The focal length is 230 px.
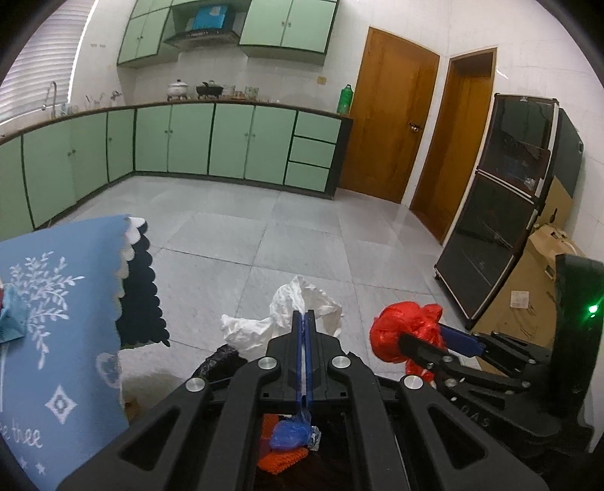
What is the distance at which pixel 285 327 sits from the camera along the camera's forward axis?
0.411 feet

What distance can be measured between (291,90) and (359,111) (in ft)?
2.417

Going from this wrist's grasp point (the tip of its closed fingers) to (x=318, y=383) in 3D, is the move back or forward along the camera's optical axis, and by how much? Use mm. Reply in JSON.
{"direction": "back", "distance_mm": 58}

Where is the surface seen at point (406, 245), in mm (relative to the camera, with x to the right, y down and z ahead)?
(753, -90, 1559)

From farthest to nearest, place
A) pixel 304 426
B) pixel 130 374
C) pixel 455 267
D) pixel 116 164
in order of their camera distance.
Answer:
pixel 116 164
pixel 455 267
pixel 130 374
pixel 304 426

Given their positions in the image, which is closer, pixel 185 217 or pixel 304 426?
pixel 304 426

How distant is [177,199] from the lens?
4.889 feet

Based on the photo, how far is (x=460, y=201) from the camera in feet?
5.642

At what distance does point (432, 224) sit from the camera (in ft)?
6.707

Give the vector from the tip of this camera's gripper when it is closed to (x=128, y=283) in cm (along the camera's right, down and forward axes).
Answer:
(-33.1, 1.3, 21.9)

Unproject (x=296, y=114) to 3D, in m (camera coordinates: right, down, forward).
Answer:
(-0.049, -1.143, 1.598)

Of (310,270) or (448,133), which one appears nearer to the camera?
(310,270)

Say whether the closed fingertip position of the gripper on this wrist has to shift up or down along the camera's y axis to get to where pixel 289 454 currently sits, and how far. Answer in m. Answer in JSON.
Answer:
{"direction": "down", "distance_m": 0.374}

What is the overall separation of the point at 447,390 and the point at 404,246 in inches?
62.38

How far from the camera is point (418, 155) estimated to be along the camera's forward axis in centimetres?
218.1

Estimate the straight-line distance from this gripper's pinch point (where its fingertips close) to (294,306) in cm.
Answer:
0.9

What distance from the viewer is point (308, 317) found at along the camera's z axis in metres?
0.115

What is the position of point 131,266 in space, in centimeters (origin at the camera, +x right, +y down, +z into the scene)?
(-31.2, 1.6, 33.9)

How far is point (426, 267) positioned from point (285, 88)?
2079 mm

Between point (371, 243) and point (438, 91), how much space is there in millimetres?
2035

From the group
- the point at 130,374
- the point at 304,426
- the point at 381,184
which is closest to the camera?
the point at 304,426

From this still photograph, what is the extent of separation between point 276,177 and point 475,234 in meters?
1.576

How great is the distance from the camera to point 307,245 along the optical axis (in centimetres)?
128.0

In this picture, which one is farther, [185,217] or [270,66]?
[270,66]

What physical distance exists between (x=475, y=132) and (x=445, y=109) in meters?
0.540

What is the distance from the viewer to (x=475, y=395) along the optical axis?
80 mm

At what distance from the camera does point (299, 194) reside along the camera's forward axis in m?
1.967
